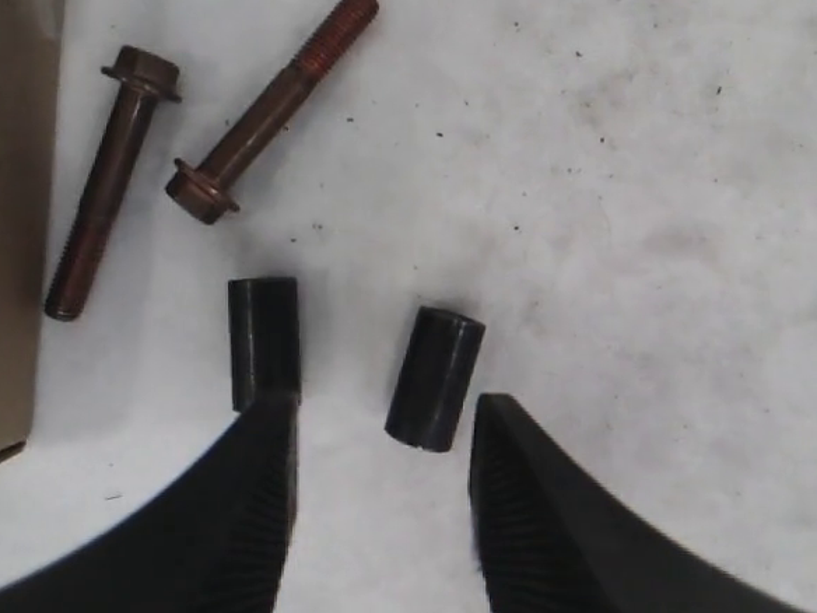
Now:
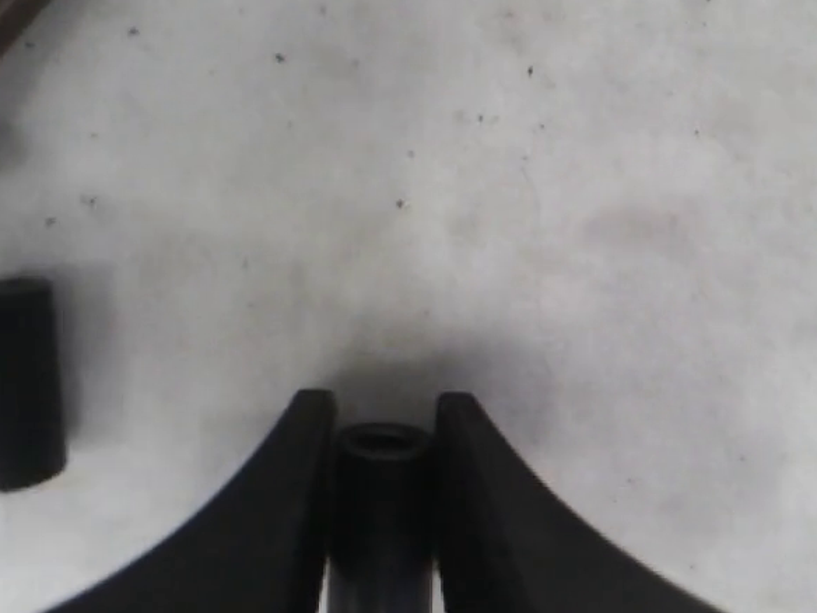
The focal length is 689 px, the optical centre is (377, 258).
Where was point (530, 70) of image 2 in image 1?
[602, 140]
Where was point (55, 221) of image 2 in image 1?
[295, 241]
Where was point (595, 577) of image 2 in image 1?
on the gripper
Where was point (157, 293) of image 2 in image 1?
[356, 287]
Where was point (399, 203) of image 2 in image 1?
[516, 227]
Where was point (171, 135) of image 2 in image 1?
[369, 184]
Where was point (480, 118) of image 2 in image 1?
[569, 170]
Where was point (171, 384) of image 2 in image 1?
[362, 349]
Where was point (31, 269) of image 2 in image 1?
[277, 271]
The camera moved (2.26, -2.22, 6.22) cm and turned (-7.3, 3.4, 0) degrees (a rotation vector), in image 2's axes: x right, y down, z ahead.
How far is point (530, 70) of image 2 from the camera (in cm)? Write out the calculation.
Same point in image 1: (602, 140)
Lens distortion: small
With the camera's turn undone = (602, 140) rotated by (7.3, -3.4, 0) degrees = (564, 50)
Shift in x = 564 − 530 = 34 px
Pixels from centre = 564 − 377 = 187 px
Depth = (focal length × move right − pixels from centre × move ahead) / shift = (689 × 2.26 − 187 × 6.22) / 34 = (1557.14 − 1163.14) / 34 = 394 / 34 = 11.6 cm
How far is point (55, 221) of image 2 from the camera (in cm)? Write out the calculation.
Same point in image 1: (295, 241)
Lens distortion: small
With the camera's turn undone = (295, 241) rotated by (7.3, -3.4, 0) degrees = (252, 152)
Shift in x = 252 − 55 = 197 px
Pixels from centre = 252 − 377 = -125 px
Depth = (focal length × move right − pixels from centre × move ahead) / shift = (689 × 2.26 − (-125) × 6.22) / 197 = (1557.14 − (-777.5)) / 197 = 2334.64 / 197 = 11.9 cm
